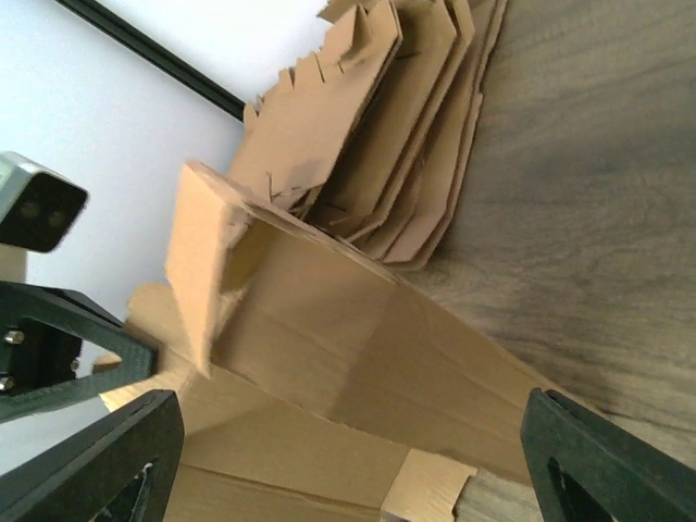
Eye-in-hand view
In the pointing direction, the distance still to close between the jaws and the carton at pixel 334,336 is 4.1 cm.
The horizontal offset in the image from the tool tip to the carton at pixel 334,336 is 0.6 cm to the left.
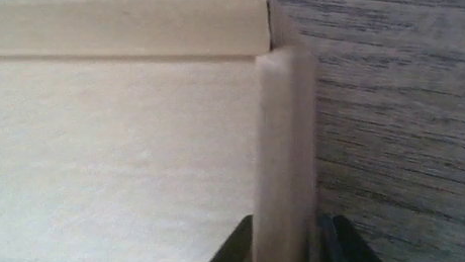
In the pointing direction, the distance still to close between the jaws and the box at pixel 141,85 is 3.1 cm.
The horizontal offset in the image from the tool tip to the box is 4.4 cm to the left.
